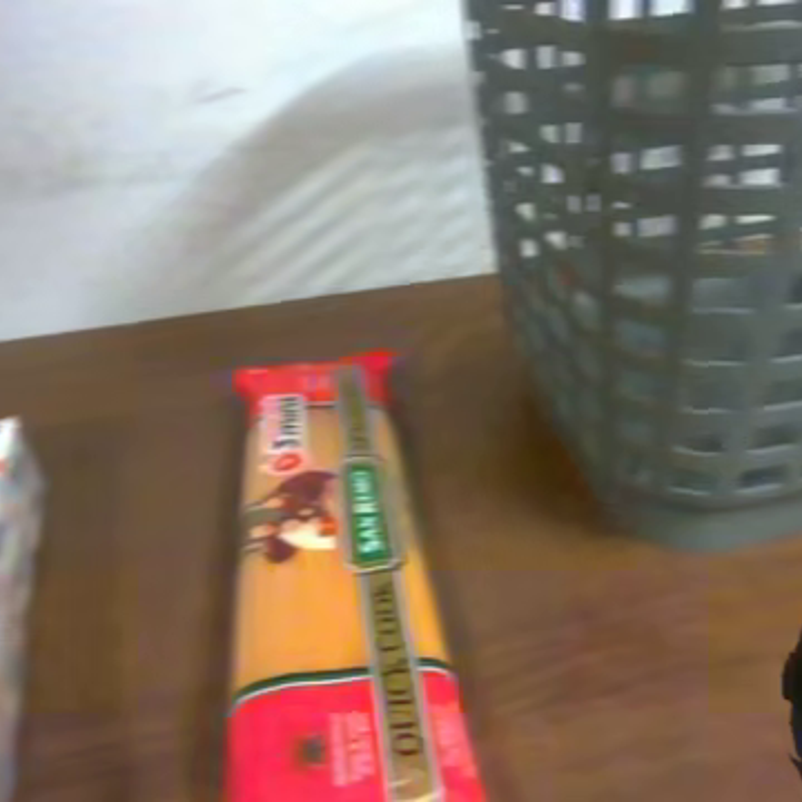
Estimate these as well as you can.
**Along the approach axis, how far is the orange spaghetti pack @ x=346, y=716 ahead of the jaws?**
Looking down the gripper's axis, the fingertips are behind the orange spaghetti pack @ x=346, y=716 by 4.1 inches.

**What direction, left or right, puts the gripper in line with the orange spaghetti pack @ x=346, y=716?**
For alignment with the orange spaghetti pack @ x=346, y=716, the direction of travel is left.

